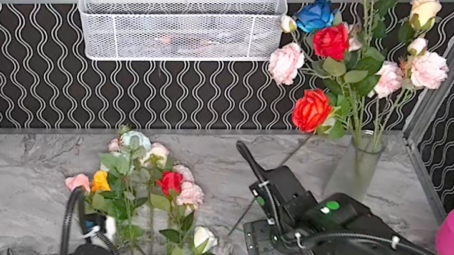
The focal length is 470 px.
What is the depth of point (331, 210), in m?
0.593
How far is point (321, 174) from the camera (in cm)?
116.0
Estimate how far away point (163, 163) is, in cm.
112.3
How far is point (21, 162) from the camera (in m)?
1.161
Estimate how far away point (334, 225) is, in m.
0.578
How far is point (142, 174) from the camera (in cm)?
109.4
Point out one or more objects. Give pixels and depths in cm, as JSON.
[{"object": "frosted clear glass vase", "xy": [367, 145], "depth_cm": 95.5}]
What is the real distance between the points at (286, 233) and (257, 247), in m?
0.136
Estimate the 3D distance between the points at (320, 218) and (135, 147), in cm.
57.3
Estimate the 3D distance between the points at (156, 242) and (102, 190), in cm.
17.2
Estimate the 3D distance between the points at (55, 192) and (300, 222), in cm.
66.5
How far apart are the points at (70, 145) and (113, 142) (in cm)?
13.2
